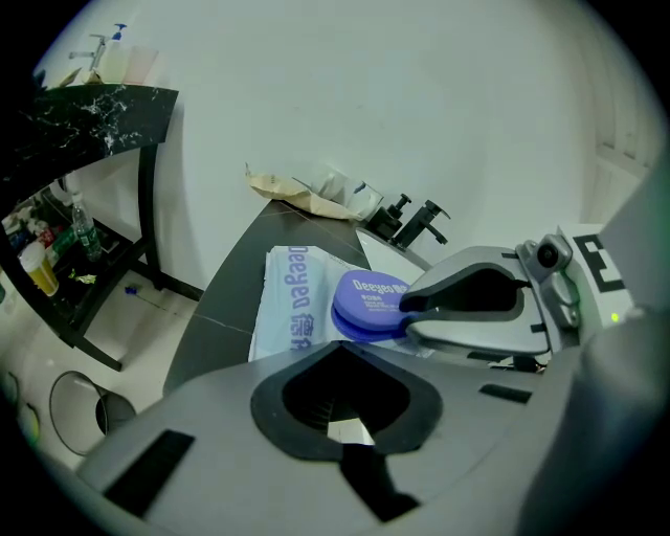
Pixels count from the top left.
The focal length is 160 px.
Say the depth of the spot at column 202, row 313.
0.074 m
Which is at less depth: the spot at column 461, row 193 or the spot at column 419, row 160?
the spot at column 419, row 160
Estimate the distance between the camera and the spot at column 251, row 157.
0.337 m
